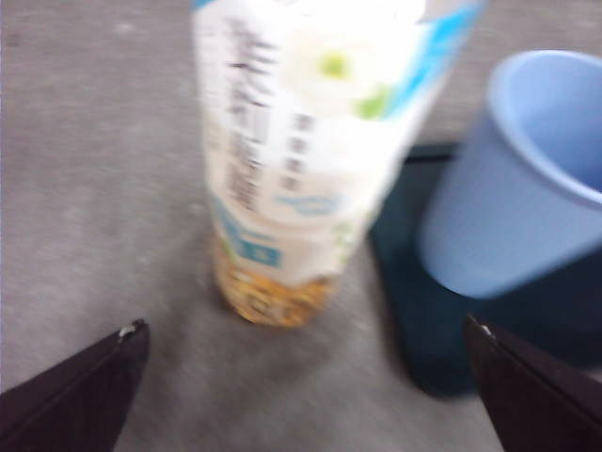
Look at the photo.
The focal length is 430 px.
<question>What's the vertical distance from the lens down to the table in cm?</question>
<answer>21.6 cm</answer>
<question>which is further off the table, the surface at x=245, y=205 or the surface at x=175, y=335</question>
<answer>the surface at x=245, y=205</answer>
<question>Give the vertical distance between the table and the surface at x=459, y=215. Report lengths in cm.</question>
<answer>6.2 cm</answer>
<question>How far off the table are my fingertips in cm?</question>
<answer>9.7 cm</answer>
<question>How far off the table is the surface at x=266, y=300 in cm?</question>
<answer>3.1 cm</answer>
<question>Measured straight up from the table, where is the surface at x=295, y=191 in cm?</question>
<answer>11.3 cm</answer>
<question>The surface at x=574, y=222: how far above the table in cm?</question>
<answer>9.7 cm</answer>
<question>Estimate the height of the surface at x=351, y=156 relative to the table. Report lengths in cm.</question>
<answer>13.0 cm</answer>
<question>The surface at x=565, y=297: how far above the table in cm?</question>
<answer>0.0 cm</answer>
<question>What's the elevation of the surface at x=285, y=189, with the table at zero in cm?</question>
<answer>11.4 cm</answer>
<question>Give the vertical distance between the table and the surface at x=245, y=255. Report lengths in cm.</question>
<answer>6.4 cm</answer>
